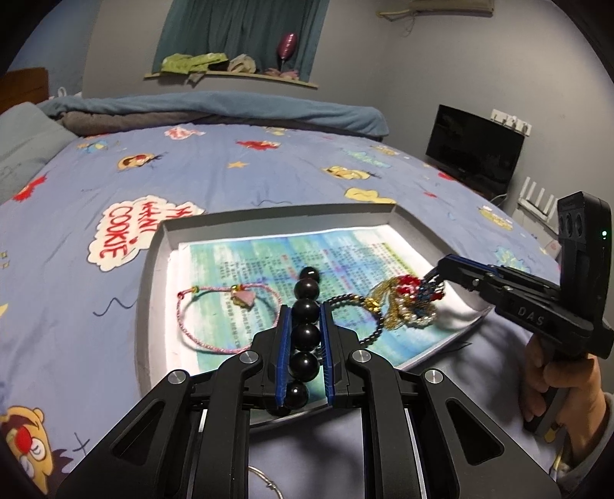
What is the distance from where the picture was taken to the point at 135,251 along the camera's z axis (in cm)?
19.3

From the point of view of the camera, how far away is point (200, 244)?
22.5 cm

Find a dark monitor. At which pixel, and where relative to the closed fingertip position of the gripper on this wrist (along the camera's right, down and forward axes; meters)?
(473, 153), offset (1.097, -0.698, 1.042)

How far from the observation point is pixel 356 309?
0.195 meters

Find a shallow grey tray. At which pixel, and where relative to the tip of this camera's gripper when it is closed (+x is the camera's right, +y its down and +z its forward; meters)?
(154, 268), offset (-0.124, -0.023, 0.032)

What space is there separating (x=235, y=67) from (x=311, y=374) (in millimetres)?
2425

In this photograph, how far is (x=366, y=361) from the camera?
74 millimetres

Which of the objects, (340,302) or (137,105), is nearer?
(340,302)

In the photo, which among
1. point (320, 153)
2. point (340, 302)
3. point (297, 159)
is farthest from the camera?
point (320, 153)

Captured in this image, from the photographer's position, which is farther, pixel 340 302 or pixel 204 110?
pixel 204 110

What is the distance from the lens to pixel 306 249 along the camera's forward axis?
25.0cm

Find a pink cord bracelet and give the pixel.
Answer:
(215, 307)

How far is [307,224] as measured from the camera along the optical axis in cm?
26.9

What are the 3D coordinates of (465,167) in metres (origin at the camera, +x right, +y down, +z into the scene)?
(1.064, -0.582, 1.259)

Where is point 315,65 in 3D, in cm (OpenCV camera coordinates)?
(7.5, -180.2, 173.6)

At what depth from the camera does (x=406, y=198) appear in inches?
17.93

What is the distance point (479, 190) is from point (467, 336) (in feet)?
4.876

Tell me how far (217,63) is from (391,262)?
2.219 metres

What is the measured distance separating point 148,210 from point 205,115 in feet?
2.620

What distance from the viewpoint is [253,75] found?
159.3cm

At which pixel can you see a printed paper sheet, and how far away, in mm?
[337,245], 263 mm
